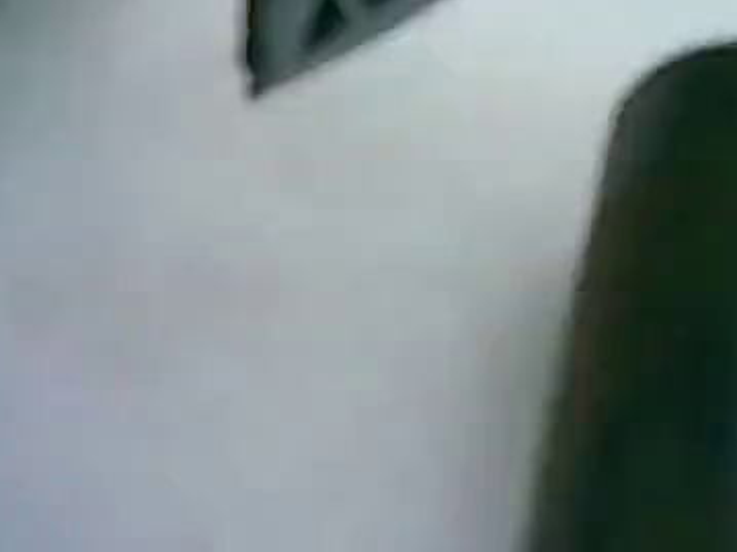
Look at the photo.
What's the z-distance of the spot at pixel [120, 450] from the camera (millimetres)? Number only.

162

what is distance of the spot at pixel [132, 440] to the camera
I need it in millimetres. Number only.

160

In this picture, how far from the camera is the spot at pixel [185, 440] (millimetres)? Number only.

159

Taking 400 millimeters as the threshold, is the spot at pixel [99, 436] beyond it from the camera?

No.

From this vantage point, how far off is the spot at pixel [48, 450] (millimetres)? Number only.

164

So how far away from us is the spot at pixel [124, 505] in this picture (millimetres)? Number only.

166

